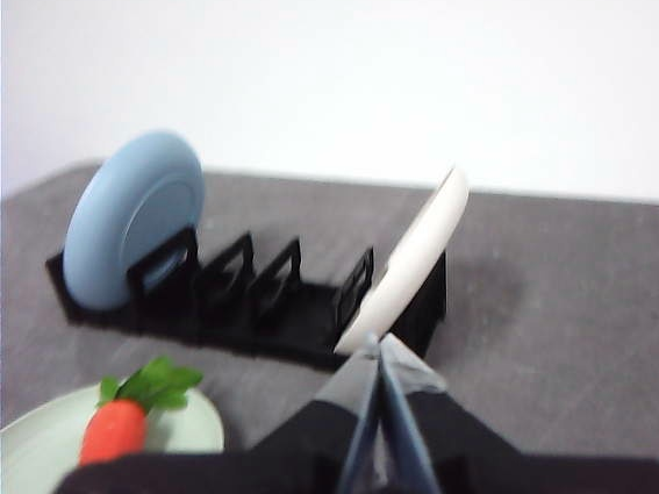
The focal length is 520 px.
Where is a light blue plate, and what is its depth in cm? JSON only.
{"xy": [145, 193], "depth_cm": 49.8}
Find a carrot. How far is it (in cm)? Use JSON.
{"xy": [117, 427], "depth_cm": 38.2}
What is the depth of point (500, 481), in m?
0.055
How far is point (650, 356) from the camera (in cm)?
48.0
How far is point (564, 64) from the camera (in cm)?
71.4
